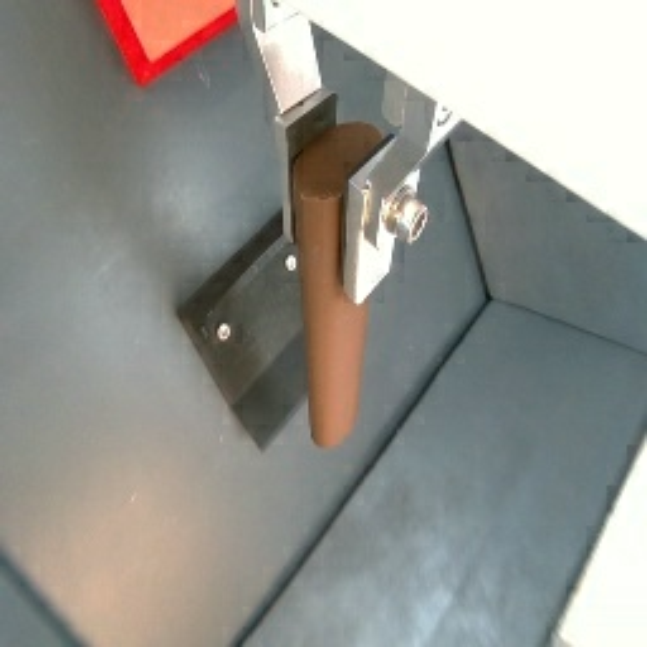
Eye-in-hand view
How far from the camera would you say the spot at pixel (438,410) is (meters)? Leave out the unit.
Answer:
0.452
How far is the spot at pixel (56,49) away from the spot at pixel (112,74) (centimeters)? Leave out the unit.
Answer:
3.3
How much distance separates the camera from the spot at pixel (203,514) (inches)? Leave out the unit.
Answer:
13.3
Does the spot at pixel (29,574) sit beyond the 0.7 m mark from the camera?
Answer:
No.
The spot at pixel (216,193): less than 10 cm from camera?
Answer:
No.
